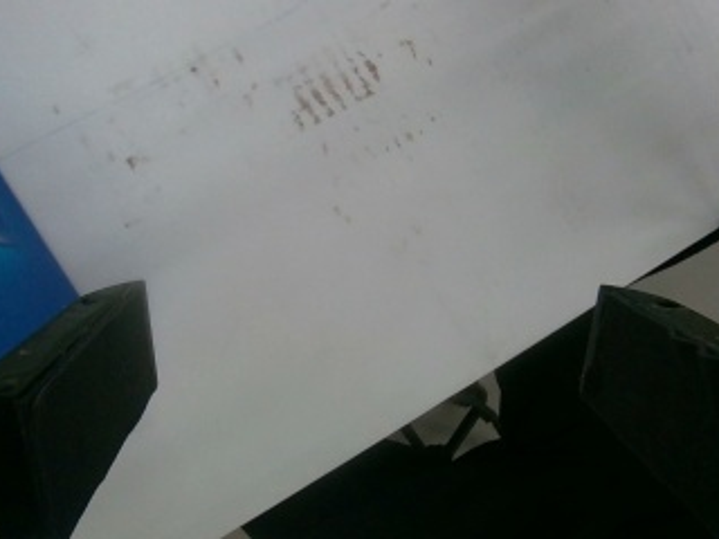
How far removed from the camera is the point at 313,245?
0.346 metres

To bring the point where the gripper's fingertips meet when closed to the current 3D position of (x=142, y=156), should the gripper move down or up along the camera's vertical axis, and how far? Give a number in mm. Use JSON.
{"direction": "up", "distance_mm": 84}

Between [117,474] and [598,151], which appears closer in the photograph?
[117,474]

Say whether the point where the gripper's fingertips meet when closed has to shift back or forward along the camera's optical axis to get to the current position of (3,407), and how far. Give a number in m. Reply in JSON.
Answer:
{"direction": "back", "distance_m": 0.058}

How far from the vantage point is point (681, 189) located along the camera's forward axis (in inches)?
16.27

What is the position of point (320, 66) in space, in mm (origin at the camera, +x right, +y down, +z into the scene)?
(-28, -144, 343)

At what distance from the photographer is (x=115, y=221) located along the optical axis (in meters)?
0.313

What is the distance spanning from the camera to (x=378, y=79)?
1.159 feet

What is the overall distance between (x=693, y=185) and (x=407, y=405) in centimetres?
29.2

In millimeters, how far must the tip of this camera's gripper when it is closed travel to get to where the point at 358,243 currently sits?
241

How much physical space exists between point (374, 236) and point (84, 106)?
0.215 m

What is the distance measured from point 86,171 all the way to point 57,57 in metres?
0.077

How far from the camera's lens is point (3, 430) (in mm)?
57

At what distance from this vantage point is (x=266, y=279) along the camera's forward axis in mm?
339

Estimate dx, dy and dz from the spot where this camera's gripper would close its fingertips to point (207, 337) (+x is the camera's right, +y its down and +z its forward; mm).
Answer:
(-105, 40, 216)

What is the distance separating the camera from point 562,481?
1.467ft

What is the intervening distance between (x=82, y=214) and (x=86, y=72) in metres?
0.094

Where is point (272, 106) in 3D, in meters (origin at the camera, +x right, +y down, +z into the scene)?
(-0.061, -0.114, 0.336)

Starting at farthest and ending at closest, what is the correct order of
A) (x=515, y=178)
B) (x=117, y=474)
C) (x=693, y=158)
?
(x=693, y=158), (x=515, y=178), (x=117, y=474)

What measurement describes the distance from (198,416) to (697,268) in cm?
123.3

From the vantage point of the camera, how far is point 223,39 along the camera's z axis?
12.86 inches

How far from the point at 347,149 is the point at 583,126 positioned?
18.8 cm

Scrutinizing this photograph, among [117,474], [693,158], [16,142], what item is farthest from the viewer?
[693,158]

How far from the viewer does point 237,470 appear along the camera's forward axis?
339 mm

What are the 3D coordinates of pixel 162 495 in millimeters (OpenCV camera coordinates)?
(-137, 158, 328)

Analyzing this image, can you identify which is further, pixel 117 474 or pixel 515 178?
pixel 515 178

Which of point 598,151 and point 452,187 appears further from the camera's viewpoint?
point 598,151
